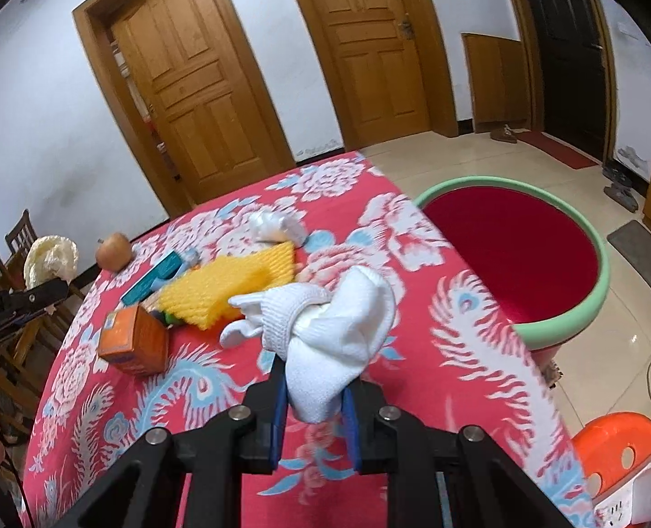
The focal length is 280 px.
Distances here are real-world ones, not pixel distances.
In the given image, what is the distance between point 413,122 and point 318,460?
2.441 meters

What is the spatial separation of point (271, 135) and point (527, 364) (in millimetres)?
1881

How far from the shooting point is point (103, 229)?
64.84 inches

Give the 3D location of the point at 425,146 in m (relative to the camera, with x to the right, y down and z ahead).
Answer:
(0.741, -0.876, 1.845)

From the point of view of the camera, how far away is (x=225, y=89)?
157.1 centimetres

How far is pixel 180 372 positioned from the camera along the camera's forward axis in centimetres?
19.4

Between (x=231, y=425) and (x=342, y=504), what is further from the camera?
(x=342, y=504)

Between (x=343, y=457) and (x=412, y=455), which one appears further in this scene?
(x=343, y=457)

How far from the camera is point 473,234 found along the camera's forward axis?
0.359m

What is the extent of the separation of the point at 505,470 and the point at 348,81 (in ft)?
7.179

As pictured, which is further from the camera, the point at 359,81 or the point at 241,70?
the point at 359,81

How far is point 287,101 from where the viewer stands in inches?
60.89

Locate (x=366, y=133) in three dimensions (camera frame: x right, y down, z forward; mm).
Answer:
(324, -1029, 2006)

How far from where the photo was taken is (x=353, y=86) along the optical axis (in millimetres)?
1756

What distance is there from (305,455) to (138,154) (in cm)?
198.6

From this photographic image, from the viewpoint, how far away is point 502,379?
130 mm

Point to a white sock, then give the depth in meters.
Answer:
[338, 333], 0.088 meters

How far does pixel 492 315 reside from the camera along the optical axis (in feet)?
0.538
